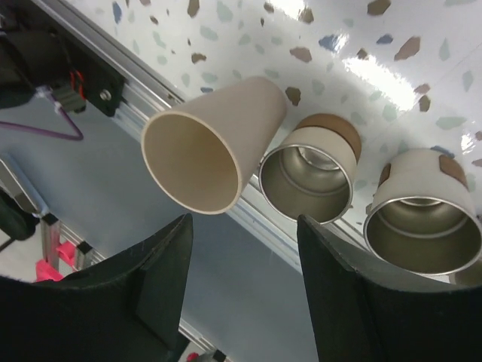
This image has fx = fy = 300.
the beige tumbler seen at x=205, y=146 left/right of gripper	Left.
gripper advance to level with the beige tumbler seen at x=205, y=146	4.3 inches.
